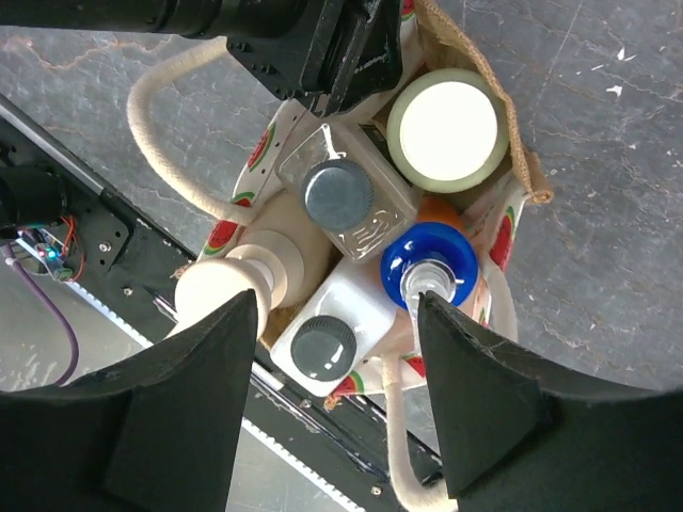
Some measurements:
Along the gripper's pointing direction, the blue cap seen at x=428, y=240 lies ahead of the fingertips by 0.068 m.
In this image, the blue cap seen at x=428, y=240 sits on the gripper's right.
